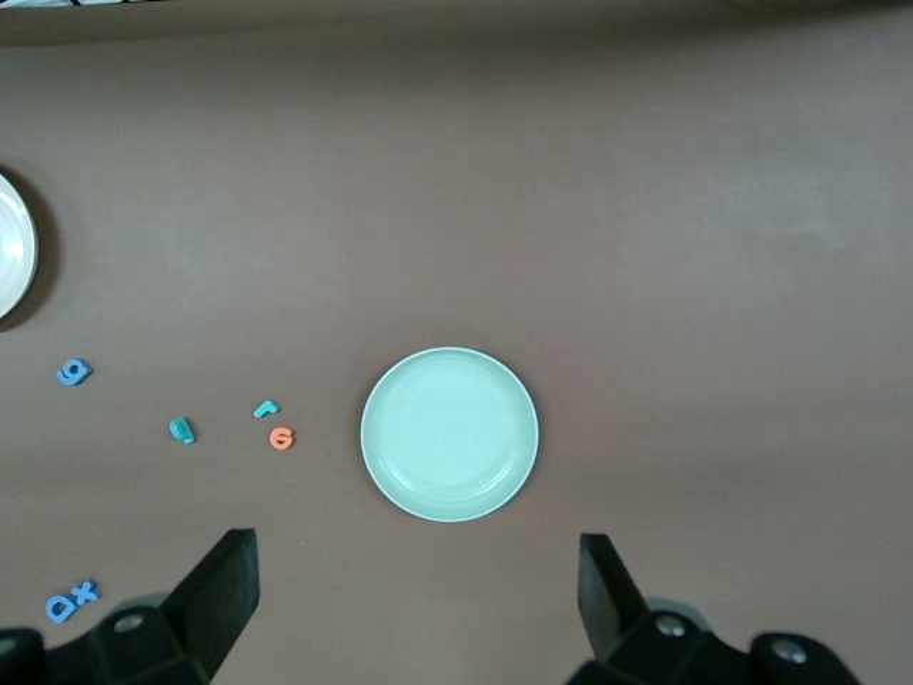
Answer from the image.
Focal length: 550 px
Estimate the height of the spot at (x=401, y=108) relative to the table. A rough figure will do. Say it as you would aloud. zero millimetres
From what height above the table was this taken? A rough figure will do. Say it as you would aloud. six hundred thirty-two millimetres
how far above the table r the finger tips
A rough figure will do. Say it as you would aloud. four hundred seventy-two millimetres
